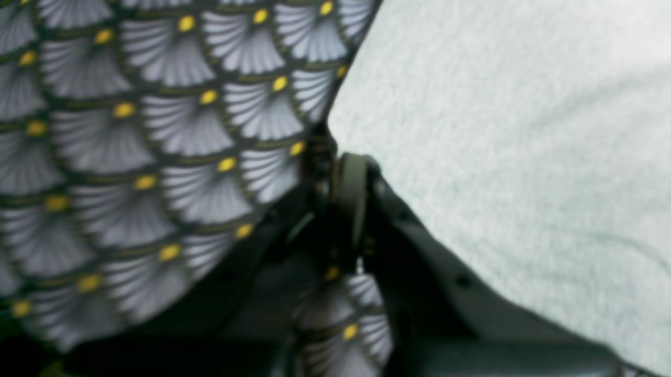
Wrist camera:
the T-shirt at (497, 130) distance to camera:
0.137 m
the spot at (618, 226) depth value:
0.148 m
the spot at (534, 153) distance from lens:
0.141 m
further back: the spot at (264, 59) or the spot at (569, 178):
the spot at (569, 178)
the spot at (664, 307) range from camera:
0.144 m
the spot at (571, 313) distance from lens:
0.137 m
